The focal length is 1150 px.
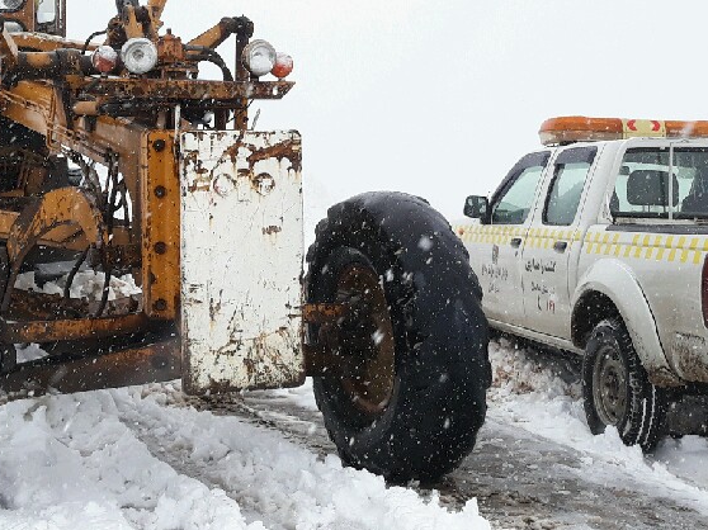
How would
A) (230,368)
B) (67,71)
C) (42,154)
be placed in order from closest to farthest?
(230,368) < (67,71) < (42,154)

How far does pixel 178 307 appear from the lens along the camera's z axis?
4.49 metres

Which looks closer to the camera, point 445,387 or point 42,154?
point 445,387

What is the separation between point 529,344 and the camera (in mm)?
7938

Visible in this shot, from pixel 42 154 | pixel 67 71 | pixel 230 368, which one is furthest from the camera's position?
pixel 42 154

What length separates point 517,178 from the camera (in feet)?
27.4

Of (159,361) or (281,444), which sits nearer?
(159,361)

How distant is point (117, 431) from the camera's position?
5468mm

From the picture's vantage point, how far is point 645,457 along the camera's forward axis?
6.14m

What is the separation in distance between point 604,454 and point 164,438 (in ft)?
7.31

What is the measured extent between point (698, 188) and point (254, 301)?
3.62m

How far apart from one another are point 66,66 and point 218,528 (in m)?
2.20

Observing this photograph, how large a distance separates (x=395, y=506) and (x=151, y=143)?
1.68 metres

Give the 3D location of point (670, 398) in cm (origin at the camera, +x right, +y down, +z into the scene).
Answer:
(156, 65, 616)

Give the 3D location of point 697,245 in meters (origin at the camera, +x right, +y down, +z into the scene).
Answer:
(1.62, -0.11, 5.81)

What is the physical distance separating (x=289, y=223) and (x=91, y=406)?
6.79ft

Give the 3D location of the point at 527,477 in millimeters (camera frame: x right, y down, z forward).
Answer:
(784, 973, 5678)

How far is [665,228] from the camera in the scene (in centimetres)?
649

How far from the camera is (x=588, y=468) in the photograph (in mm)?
5921

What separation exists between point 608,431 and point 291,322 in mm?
2635

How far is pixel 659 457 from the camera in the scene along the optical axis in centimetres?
618

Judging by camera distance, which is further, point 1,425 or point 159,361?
point 1,425

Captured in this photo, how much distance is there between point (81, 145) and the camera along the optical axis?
4921 mm
